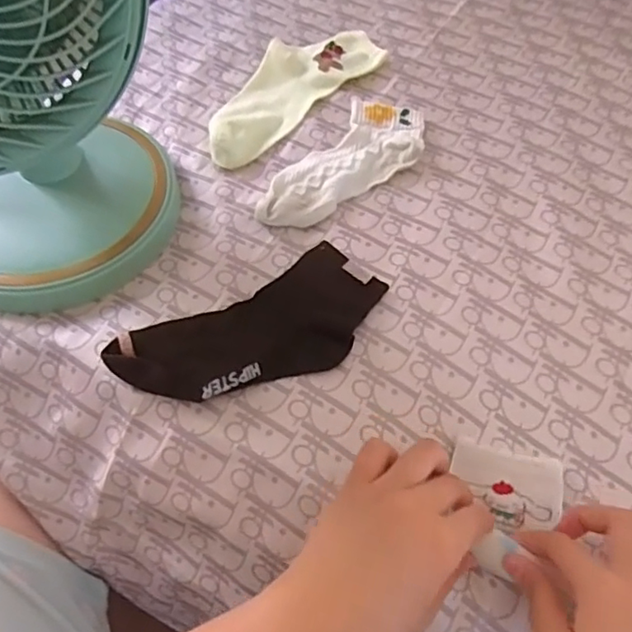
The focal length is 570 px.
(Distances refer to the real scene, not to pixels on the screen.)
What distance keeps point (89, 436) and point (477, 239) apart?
1.149ft

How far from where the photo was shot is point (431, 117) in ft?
1.844

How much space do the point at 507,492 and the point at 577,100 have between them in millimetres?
402

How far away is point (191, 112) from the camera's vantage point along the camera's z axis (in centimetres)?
57.7

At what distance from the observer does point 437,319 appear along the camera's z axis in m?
0.451

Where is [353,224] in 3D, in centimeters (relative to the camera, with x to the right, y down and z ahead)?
(3.3, -8.0, 49.8)

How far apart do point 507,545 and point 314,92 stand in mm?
448

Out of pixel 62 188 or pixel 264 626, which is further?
pixel 62 188

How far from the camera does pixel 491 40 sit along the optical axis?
0.616 metres

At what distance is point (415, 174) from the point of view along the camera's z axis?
1.728 feet

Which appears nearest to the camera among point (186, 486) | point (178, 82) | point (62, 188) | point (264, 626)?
point (264, 626)

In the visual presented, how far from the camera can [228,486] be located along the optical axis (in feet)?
1.323

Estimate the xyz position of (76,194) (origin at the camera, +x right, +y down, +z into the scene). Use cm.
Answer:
(-21.2, -10.8, 50.8)

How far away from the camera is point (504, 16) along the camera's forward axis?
63.3 cm

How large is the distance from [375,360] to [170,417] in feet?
0.517

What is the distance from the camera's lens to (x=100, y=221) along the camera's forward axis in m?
0.497

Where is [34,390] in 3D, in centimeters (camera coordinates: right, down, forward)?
(-22.1, 5.9, 45.1)

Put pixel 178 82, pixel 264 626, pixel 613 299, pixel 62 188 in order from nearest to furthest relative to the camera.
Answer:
pixel 264 626 → pixel 613 299 → pixel 62 188 → pixel 178 82

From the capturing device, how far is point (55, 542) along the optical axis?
1.482 feet

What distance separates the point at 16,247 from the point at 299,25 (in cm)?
39.0

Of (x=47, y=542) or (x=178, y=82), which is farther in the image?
(x=178, y=82)

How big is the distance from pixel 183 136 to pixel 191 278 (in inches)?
6.70

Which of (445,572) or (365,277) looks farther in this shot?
(365,277)
